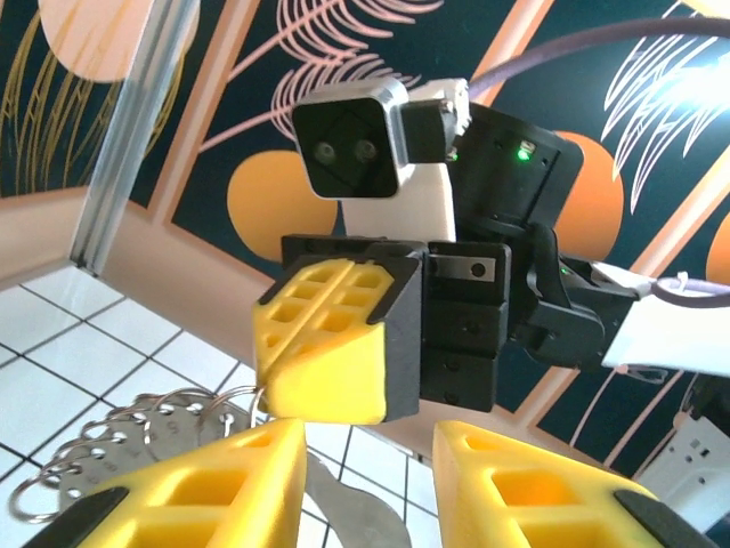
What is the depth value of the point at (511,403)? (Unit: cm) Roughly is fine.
76 centimetres
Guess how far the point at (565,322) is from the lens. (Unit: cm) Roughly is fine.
25 centimetres
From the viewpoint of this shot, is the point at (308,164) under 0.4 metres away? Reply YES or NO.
YES
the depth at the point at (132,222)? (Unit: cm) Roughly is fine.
74 centimetres
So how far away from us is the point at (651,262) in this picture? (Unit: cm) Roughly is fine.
67 centimetres
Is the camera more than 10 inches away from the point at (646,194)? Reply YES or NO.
YES
